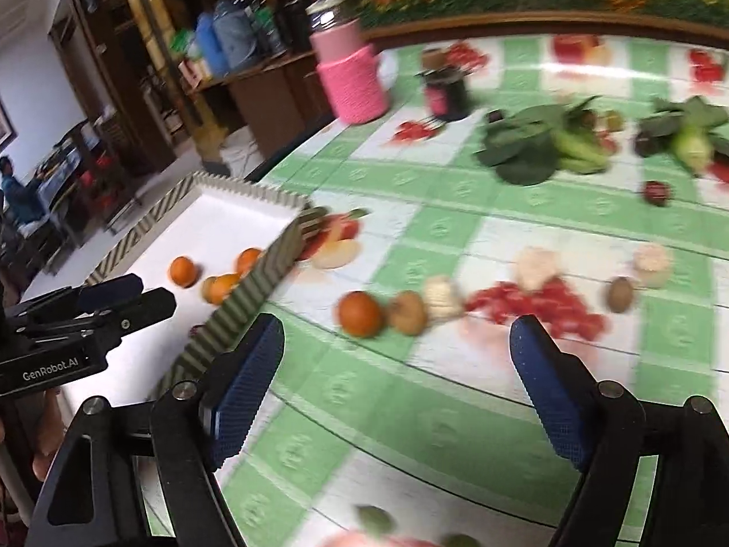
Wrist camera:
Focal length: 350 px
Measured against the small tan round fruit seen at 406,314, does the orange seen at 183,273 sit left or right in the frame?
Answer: Left.
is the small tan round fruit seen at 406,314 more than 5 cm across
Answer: No.
